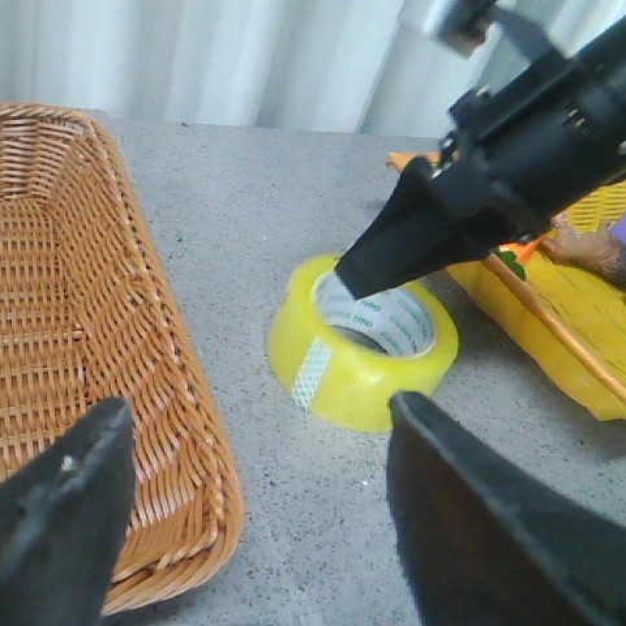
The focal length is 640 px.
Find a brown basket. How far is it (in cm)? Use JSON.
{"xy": [8, 303], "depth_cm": 36.7}
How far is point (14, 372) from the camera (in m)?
0.330
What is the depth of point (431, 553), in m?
0.093
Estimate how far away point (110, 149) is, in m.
0.413
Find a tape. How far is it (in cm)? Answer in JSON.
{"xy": [339, 377], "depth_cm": 35.9}
